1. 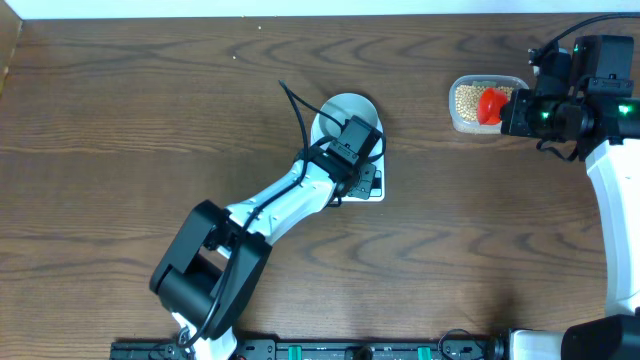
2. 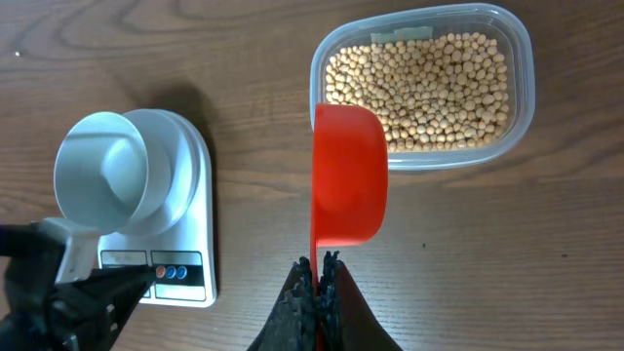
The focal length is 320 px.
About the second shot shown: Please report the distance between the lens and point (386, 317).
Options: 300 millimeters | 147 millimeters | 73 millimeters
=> 300 millimeters
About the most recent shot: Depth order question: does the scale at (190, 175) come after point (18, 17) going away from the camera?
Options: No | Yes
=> No
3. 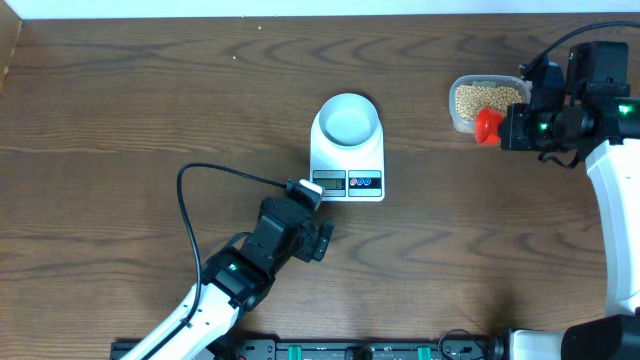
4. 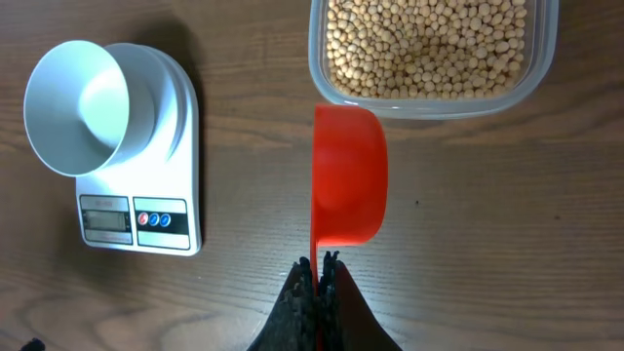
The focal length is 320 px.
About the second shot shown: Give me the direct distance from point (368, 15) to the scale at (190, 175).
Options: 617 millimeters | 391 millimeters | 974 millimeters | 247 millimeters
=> 247 millimeters
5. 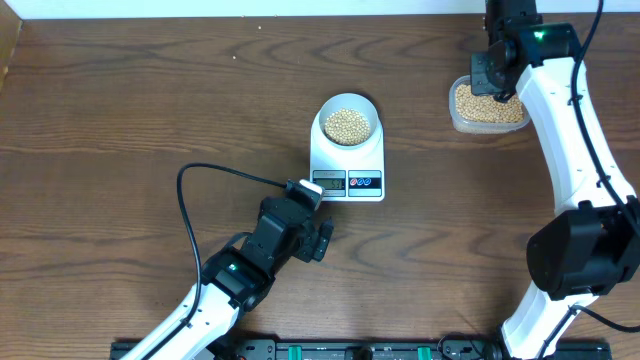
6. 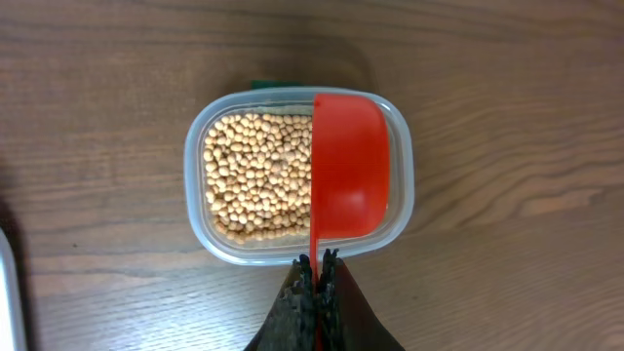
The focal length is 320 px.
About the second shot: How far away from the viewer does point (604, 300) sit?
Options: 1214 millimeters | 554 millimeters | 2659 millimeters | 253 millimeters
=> 253 millimeters
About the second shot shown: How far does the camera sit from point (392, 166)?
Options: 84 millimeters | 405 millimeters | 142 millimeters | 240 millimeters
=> 240 millimeters
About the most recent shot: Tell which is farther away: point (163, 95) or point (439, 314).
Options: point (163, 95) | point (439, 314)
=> point (439, 314)
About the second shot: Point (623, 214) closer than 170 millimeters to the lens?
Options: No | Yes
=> No
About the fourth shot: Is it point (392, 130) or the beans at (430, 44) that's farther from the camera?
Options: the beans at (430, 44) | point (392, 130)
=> point (392, 130)
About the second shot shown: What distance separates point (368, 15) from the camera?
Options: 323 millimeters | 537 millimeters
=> 323 millimeters
